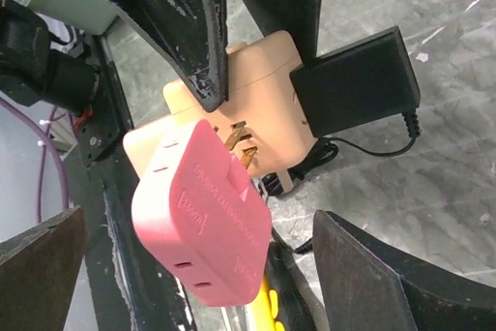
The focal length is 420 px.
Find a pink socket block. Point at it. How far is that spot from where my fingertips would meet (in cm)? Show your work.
Where the fingertips would meet: pixel (199, 220), depth ≈ 14.9 cm
Pink socket block: pixel (200, 213), depth ≈ 14.5 cm
Ahead = object depth - fingertip depth = 14.5 - 14.9 = -0.4 cm
Right of the fingertips ≈ 0.1 cm
Down from the fingertips ≈ -0.3 cm
Total distance = √(ahead² + right² + down²) = √((-0.4)² + 0.1² + (-0.3)²) = 0.5 cm
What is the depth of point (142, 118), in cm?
46.1
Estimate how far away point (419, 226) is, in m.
0.255
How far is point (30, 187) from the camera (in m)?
0.589
